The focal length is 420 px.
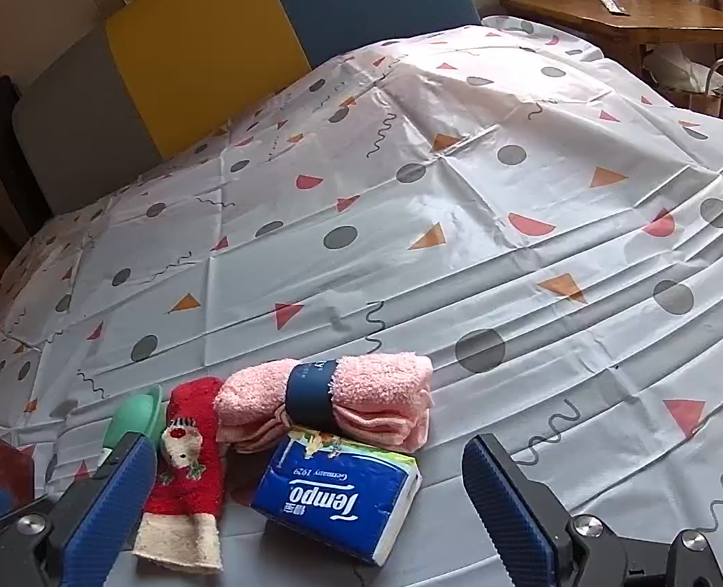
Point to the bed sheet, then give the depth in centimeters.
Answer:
(552,266), 26.9 centimeters

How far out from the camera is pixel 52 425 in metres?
0.300

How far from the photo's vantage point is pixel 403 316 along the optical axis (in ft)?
0.914

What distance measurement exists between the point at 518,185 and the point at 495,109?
0.108m

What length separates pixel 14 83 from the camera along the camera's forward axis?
32.27 inches

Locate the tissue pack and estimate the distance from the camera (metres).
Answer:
[339, 498], 0.179 metres

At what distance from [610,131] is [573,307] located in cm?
19.7

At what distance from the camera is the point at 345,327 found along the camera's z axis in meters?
0.286

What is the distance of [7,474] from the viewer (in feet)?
0.754

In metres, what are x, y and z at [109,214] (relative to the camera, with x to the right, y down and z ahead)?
(-0.379, -0.128, 0.552)

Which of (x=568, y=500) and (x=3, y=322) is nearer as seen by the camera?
(x=568, y=500)

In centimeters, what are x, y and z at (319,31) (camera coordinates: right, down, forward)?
(-6.5, -51.5, 71.0)

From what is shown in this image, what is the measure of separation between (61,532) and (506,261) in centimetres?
28.6

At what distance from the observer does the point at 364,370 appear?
0.215 metres

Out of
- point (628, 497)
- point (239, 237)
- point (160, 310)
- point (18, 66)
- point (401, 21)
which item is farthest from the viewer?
point (18, 66)

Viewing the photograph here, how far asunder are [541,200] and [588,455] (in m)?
0.206

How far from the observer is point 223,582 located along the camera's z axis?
7.06 inches

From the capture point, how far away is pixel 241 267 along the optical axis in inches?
14.72

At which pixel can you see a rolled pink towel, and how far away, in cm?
(353, 403), 20.5 cm

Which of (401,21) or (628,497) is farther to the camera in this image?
(401,21)
